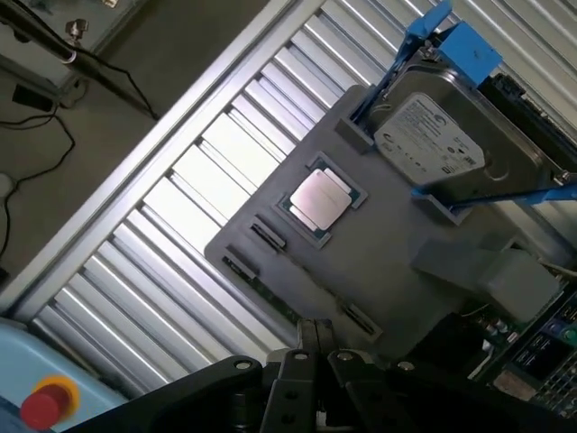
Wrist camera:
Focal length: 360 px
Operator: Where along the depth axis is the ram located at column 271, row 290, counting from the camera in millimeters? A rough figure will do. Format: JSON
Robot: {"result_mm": 314}
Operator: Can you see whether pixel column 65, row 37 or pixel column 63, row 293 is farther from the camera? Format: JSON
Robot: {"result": "pixel column 65, row 37"}
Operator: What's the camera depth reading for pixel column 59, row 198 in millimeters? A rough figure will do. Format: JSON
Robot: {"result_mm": 1170}
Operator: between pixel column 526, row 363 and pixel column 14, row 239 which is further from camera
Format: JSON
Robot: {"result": "pixel column 14, row 239"}
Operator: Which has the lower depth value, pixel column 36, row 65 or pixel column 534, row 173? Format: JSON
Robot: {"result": "pixel column 534, row 173"}
